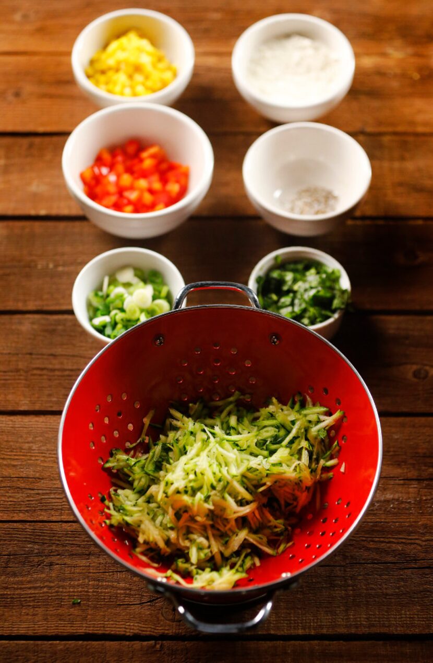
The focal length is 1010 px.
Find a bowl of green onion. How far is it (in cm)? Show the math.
Location: (123, 290)
Edge pixels: (75, 313), (175, 267)
Apparent size = √((175 − 75)² + (313 − 267)²) = 110 px
Real size ≈ 9.4 cm
Distance from the camera = focal length × real size / apparent size = 1010 × 9.4 / 110 = 86.3 cm
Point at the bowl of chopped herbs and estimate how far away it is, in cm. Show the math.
Location: (302, 287)
Edge pixels: (257, 264), (345, 307)
Apparent size = √((345 − 257)² + (307 − 264)²) = 98 px
Real size ≈ 8.3 cm
Distance from the camera = focal length × real size / apparent size = 1010 × 8.3 / 98 = 85.5 cm
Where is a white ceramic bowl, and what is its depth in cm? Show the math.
Location: (147, 132)
Edge pixels: (61, 157), (213, 167)
Apparent size = √((213 − 61)² + (167 − 157)²) = 152 px
Real size ≈ 13.6 cm
Distance from the camera = focal length × real size / apparent size = 1010 × 13.6 / 152 = 90.4 cm
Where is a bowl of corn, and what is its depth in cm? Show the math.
Location: (132, 58)
Edge pixels: (71, 60), (193, 55)
Apparent size = √((193 − 71)² + (60 − 55)²) = 122 px
Real size ≈ 11.6 cm
Distance from the camera = focal length × real size / apparent size = 1010 × 11.6 / 122 = 96.0 cm
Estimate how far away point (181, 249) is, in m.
0.917
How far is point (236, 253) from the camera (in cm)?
91.7
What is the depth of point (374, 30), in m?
1.043
